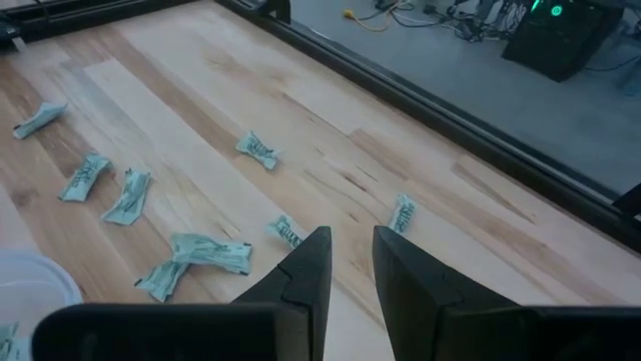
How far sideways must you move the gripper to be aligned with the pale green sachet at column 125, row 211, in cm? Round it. 19 centimeters left
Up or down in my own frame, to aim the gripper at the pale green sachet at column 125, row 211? down
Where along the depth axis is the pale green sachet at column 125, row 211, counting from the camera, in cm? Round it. about 30 centimeters
